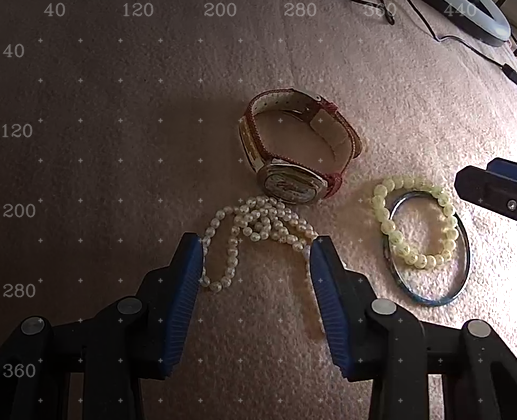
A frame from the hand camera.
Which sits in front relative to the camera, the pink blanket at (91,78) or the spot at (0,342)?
The spot at (0,342) is nearer the lens.
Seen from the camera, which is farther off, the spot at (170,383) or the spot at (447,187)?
The spot at (447,187), it's more distant.
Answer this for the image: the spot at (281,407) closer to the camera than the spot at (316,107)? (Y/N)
Y.
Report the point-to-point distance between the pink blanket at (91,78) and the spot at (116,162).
The distance is about 54 mm.
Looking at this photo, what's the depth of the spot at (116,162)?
About 141 mm.
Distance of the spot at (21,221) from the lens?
118 mm or so.
